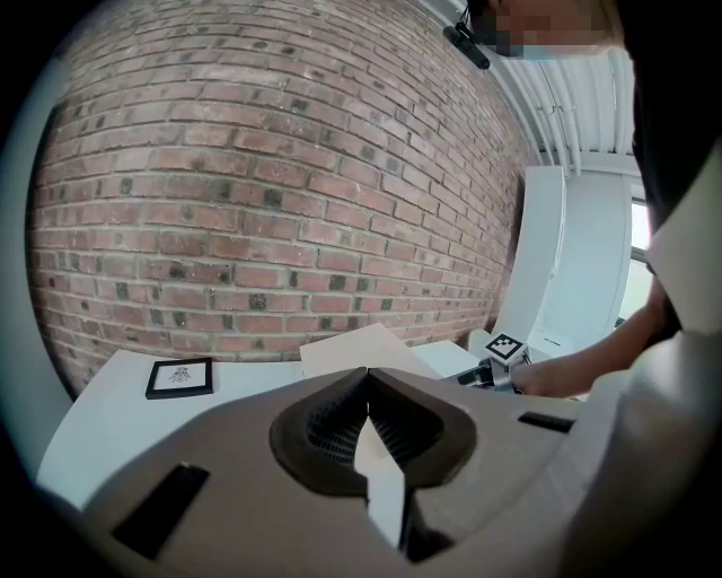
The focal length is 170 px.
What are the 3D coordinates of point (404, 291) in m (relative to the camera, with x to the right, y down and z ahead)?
(0.141, 0.017, 0.570)

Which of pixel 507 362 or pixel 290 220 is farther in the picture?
pixel 290 220

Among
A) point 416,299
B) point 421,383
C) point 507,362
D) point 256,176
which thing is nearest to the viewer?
point 421,383

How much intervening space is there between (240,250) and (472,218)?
84.3cm

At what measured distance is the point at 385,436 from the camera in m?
0.09

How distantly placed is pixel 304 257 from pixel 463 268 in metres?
0.67

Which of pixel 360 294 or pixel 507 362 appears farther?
pixel 360 294

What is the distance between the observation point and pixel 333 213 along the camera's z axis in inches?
15.27

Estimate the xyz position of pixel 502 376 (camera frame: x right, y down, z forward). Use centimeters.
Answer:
(21.5, 13.8, 20.1)

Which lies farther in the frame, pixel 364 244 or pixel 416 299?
pixel 416 299

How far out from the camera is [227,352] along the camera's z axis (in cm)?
35.1

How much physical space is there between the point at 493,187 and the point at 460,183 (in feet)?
1.09

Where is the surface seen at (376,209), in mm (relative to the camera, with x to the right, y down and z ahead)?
(36, -209, 435)

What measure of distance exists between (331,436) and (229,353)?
0.44m

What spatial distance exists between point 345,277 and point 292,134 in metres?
0.37

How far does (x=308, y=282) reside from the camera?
1.343 feet

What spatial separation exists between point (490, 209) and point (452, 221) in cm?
35.2

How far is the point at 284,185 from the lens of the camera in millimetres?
319

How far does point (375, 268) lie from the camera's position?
1.598 feet

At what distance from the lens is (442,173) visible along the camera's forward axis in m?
0.51

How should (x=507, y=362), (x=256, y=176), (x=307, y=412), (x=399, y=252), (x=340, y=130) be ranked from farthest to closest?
1. (x=399, y=252)
2. (x=340, y=130)
3. (x=256, y=176)
4. (x=507, y=362)
5. (x=307, y=412)

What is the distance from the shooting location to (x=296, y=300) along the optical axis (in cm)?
40.7

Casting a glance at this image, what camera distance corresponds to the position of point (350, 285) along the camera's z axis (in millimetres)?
466
